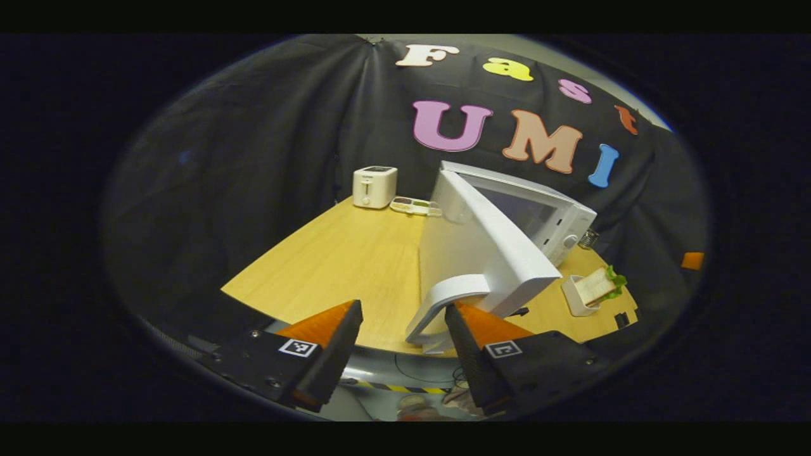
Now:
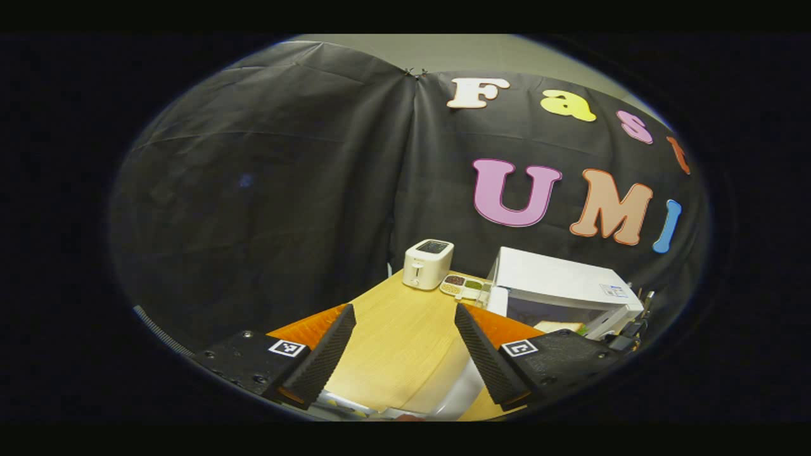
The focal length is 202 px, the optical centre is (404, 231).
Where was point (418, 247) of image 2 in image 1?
[365, 169]
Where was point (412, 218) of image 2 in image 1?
[356, 149]
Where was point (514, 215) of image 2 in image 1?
[450, 141]
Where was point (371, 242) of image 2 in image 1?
[317, 174]
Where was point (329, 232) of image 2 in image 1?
[279, 162]
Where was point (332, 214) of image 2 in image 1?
[282, 144]
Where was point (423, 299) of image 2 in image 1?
[376, 217]
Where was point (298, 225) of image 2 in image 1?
[251, 156]
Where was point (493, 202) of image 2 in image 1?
[431, 132]
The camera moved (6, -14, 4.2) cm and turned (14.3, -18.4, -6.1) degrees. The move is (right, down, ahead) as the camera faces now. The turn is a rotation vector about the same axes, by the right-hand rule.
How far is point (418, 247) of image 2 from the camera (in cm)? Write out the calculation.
Match in image 1: (365, 169)
Lens distortion: too large to triangulate
Depth by eye ≈ 69.7 cm
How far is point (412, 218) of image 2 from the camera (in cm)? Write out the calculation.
Match in image 1: (356, 149)
Lens distortion: too large to triangulate
Depth by eye ≈ 84.8 cm
